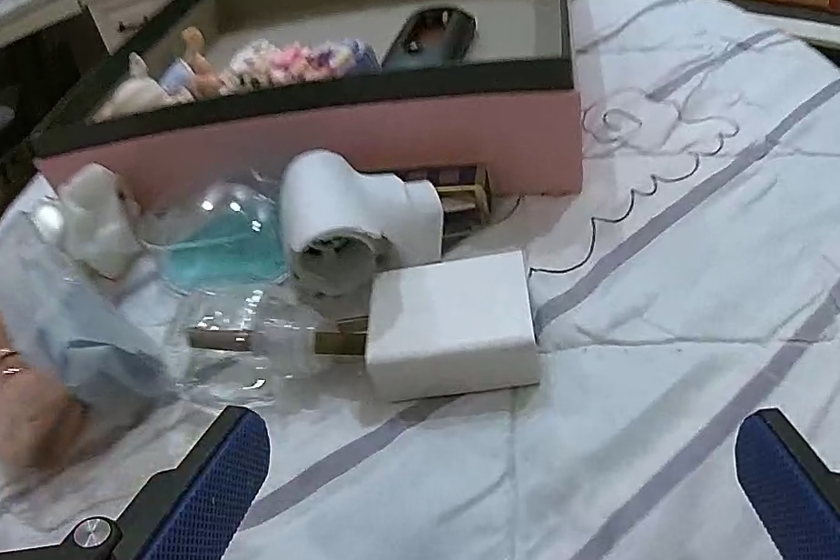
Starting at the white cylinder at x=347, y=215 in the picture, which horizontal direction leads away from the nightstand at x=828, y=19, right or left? left
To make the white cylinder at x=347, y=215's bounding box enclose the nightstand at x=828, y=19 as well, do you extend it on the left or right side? right
